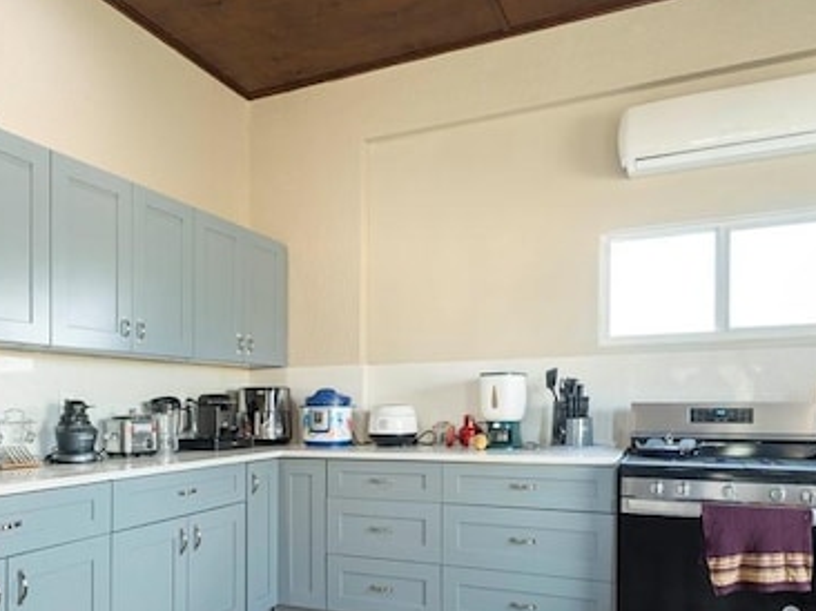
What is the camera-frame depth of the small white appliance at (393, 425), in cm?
341.0
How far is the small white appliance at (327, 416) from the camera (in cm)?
345.1
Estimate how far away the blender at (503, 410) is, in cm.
320.7
